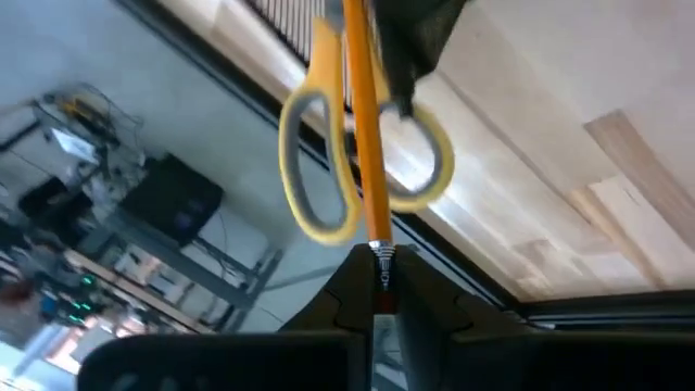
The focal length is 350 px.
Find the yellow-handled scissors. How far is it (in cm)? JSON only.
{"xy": [319, 88], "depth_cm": 15.4}
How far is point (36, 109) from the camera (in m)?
2.572
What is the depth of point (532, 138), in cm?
25.8
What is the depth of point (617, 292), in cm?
35.1
